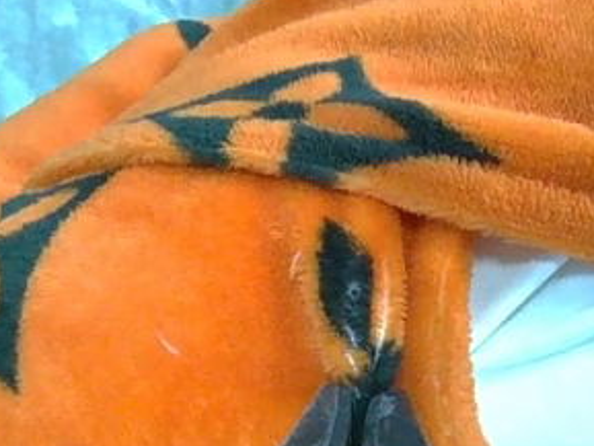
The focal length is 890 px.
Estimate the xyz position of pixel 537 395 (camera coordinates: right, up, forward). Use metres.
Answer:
(0.042, -0.030, 0.151)

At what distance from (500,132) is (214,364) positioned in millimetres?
64

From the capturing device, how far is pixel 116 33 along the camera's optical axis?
1.139 feet

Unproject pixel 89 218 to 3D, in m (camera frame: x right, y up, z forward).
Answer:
(-0.039, 0.000, 0.176)

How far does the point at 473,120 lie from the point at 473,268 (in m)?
0.026

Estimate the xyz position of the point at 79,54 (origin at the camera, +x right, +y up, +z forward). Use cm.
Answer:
(-7.7, 6.0, 34.1)

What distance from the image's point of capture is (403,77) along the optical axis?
0.577 ft

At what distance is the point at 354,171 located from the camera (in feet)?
0.528

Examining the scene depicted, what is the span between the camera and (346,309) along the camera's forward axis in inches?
6.07

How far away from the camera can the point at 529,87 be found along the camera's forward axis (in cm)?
16.5

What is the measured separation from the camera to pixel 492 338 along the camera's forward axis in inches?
6.13

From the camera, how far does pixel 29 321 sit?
165 millimetres

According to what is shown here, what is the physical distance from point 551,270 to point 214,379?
0.063 m

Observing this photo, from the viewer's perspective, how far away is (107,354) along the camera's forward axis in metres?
0.160

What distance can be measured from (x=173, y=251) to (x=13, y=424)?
0.134ft

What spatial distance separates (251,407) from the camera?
0.507 ft

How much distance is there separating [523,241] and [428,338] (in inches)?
0.93

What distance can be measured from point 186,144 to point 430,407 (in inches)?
2.74
